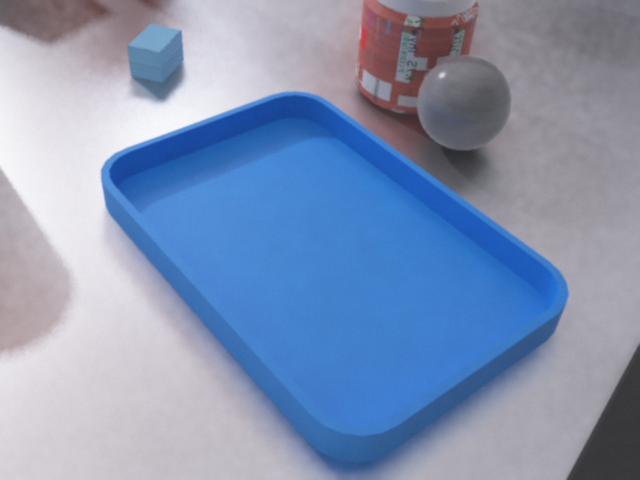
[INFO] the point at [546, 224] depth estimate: 50 cm
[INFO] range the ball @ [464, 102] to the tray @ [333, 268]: 15 cm
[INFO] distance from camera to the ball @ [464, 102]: 51 cm
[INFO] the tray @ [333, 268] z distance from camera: 45 cm
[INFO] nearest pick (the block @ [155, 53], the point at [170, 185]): The point at [170, 185]
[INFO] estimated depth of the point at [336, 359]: 40 cm
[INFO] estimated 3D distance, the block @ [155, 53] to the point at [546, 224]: 32 cm
